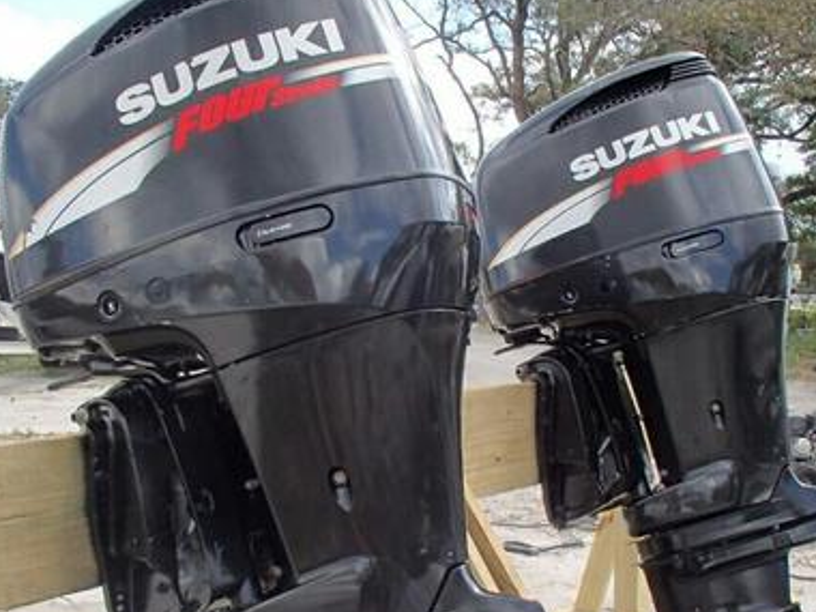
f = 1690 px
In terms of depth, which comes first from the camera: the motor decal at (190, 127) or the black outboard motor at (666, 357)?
The motor decal, I think.
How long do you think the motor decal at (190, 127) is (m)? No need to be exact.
0.71 m end to end.
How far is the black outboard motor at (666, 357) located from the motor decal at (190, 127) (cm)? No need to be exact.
About 132 cm apart.
